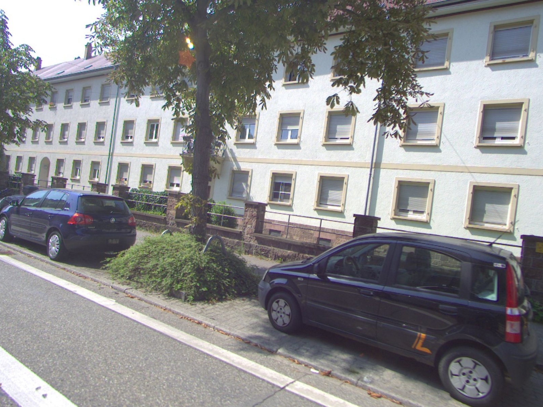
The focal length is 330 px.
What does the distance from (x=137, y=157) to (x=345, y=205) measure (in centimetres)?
1563

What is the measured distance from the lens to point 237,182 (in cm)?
1889

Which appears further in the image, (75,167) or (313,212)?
(75,167)

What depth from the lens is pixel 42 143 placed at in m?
31.3

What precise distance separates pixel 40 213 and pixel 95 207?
136 cm

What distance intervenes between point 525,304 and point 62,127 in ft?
113

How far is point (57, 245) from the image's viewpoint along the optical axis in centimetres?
699

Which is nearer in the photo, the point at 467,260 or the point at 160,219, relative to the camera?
the point at 467,260

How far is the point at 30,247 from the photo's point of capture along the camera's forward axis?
8304mm

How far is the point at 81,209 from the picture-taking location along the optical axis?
7.11 meters

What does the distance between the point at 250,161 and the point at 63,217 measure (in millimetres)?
11959

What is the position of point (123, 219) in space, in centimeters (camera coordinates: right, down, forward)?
(-341, 36, 775)

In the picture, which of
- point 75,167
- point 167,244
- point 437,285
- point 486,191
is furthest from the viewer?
point 75,167

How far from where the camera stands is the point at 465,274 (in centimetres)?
335

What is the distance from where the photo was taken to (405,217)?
1396 centimetres

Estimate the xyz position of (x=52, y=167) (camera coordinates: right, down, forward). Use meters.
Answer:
(-19.45, -3.07, 30.01)

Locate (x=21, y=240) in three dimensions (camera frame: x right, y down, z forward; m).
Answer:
(-6.61, 0.95, 8.92)

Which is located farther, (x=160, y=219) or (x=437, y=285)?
(x=160, y=219)

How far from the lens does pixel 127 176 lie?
2411 cm

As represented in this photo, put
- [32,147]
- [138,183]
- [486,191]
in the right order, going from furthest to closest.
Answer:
[32,147] → [138,183] → [486,191]

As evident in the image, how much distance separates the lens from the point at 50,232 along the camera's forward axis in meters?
7.33

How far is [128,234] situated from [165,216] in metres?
5.61

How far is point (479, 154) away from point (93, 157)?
26.0 metres
